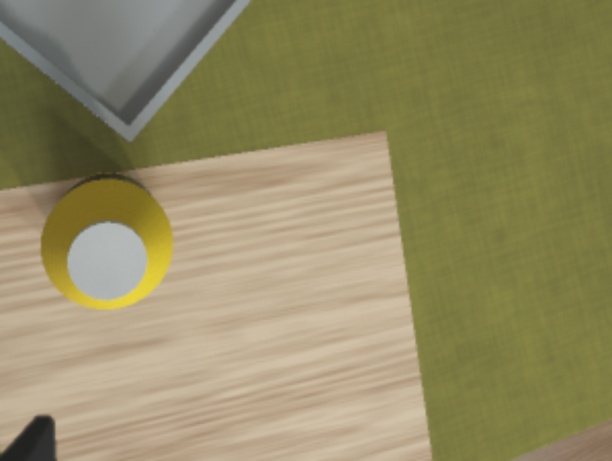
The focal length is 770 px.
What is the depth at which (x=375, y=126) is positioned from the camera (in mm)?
499

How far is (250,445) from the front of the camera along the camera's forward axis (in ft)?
1.639

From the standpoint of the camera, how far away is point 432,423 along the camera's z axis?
20.88 inches

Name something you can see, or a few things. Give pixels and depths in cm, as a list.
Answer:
- bottle (107, 244): 29.9 cm

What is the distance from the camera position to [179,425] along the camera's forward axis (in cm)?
48.7

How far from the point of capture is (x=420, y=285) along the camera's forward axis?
518 millimetres
